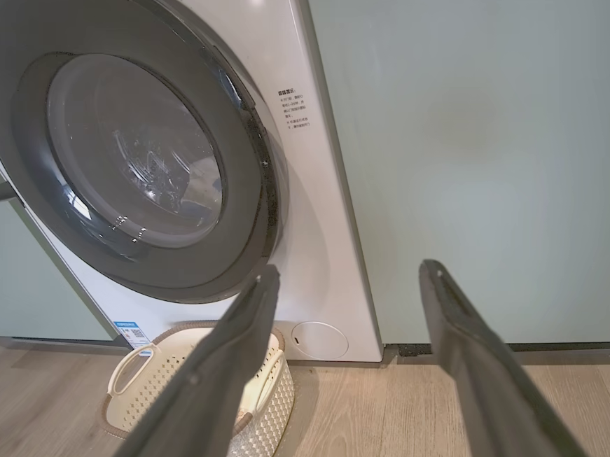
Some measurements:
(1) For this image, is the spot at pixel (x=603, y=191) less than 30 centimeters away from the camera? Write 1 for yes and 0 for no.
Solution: 0
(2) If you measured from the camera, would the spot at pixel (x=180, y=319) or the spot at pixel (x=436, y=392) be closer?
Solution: The closer one is the spot at pixel (x=436, y=392).
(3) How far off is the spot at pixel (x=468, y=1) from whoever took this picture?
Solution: About 30.6 centimeters from the camera.
